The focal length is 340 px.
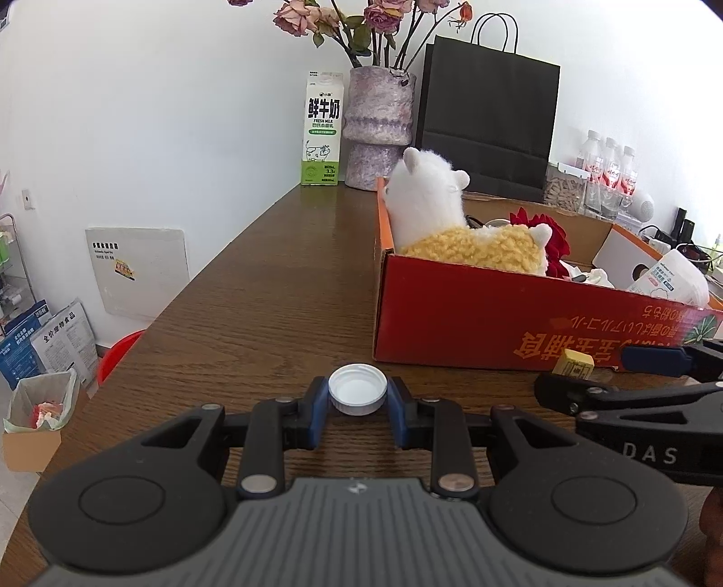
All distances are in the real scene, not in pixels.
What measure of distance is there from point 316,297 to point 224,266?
10.6 centimetres

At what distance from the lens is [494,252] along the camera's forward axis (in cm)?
17.7

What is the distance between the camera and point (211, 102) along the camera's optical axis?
25.10 inches

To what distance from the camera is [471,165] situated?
0.57m

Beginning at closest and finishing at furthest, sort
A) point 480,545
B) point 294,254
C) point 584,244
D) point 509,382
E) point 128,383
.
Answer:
point 480,545, point 128,383, point 509,382, point 294,254, point 584,244

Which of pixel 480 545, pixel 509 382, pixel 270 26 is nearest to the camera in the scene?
pixel 480 545

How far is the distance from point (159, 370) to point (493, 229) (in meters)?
0.22

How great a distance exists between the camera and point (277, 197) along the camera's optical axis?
2.458 feet

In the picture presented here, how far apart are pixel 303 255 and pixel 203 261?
25.17 inches

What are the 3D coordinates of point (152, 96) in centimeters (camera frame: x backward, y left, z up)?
(-62.3, 52.7, 52.4)

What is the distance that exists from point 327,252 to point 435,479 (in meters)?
0.30

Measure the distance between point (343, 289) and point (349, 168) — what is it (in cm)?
42.8

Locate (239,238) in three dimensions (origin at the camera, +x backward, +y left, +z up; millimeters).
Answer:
(-365, 136, 73)

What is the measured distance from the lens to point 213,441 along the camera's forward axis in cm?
7.8

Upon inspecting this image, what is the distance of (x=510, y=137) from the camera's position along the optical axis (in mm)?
535

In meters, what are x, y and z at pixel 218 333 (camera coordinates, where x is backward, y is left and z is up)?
(-0.216, 0.096, -0.022)

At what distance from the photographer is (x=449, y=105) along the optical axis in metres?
0.53

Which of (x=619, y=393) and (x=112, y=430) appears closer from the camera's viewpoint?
(x=619, y=393)

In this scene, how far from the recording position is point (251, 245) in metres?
0.35

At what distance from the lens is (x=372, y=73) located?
496 millimetres

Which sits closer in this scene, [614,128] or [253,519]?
[253,519]

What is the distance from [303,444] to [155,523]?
5.8 cm

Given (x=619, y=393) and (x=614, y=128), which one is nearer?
(x=619, y=393)
